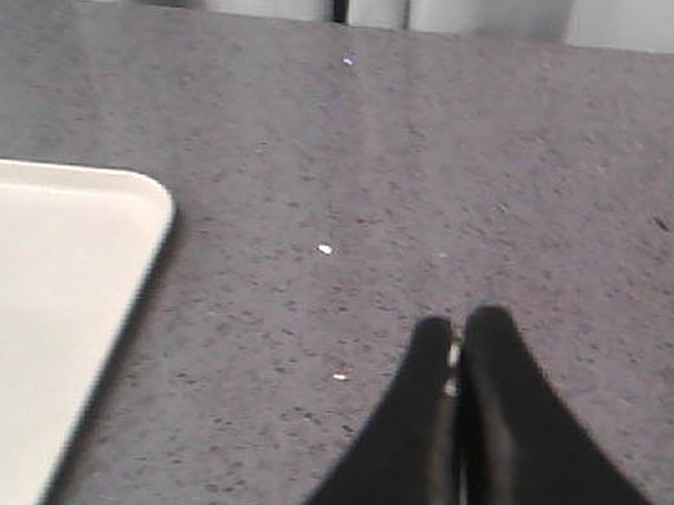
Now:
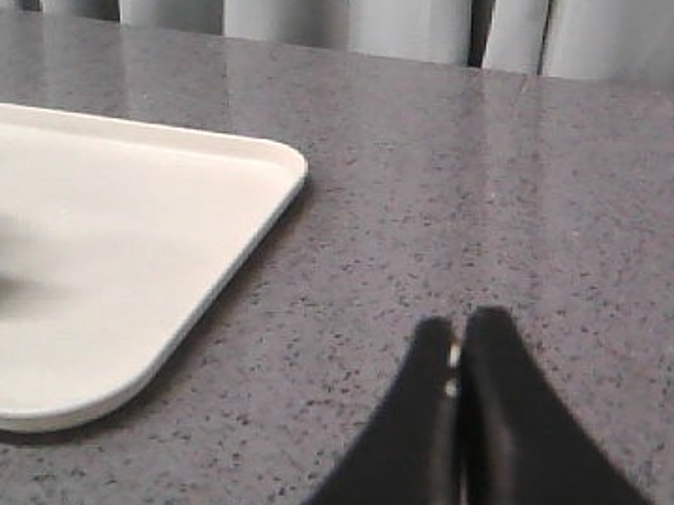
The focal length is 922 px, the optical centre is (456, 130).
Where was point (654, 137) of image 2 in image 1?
[519, 112]
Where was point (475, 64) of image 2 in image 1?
[341, 19]
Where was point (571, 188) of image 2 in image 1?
[439, 192]
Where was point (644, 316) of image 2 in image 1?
hidden
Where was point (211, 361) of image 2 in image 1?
[97, 466]
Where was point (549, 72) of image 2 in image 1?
[415, 25]
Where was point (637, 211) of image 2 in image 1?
[501, 216]
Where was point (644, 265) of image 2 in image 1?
[507, 289]
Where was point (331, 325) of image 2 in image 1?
[210, 407]
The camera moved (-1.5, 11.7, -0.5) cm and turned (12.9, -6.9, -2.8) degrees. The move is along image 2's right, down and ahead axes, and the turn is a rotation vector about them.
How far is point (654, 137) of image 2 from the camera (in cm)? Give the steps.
Same point in image 1: (519, 112)
Lens distortion: small
With the camera's turn undone = (519, 112) rotated by (-12.9, 6.9, 2.8) degrees = (631, 330)
Disparity in y = 330 - 137 = 193 px
Pixels from centre = 330 - 130 = 200 px
Depth = (focal length × move down - pixels from centre × move ahead) / disparity = (922 × 11.7 - 200 × (-0.5)) / 193 = (10787.4 - (-100)) / 193 = 10887.4 / 193 = 56.4 cm
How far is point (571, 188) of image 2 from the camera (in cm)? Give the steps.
Same point in image 1: (439, 192)
Lens distortion: small
With the camera's turn undone = (439, 192) rotated by (-12.9, 6.9, 2.8) degrees = (544, 410)
Disparity in y = 410 - 188 = 222 px
Pixels from centre = 410 - 130 = 280 px
Depth = (focal length × move down - pixels from centre × move ahead) / disparity = (922 × 11.7 - 280 × (-0.5)) / 222 = (10787.4 - (-140)) / 222 = 10927.4 / 222 = 49.2 cm
